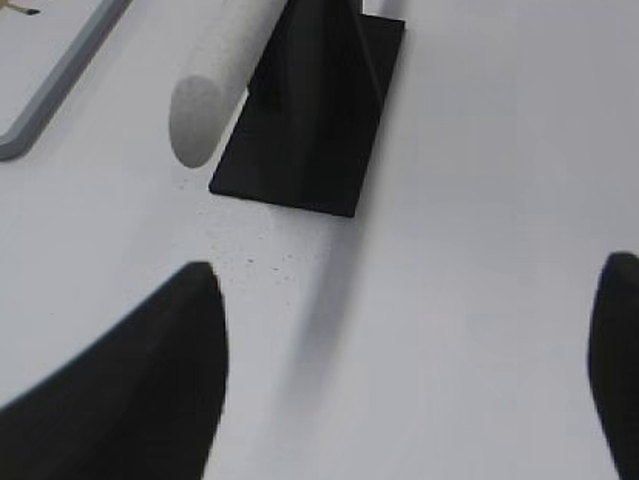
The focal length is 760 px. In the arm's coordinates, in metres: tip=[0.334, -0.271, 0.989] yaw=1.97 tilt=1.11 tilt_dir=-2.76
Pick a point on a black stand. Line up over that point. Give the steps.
Black stand: at (300, 144)
Spot straight below the gripper: below the image
Offset right in the image ≈ -0.047 m
Offset up in the image ≈ 0.189 m
Image right, in the arm's axes = (cos(yaw), sin(yaw)) = (cos(1.97), sin(1.97)) = (-0.389, 0.921)
Image up, in the arm's axes = (-sin(yaw), cos(yaw)) = (-0.921, -0.389)
Move = offset right * image right + offset up * image up = -0.047 * (-0.389, 0.921) + 0.189 * (-0.921, -0.389) = (-0.156, -0.117) m
Goal = tip + move = (0.334, -0.271) + (-0.156, -0.117) = (0.178, -0.388) m
Distance to move = sqrt((-0.156)^2 + (-0.117)^2) = 0.195 m
Lined up before the move (within 0.02 m)? 0.195 >= 0.02, so no
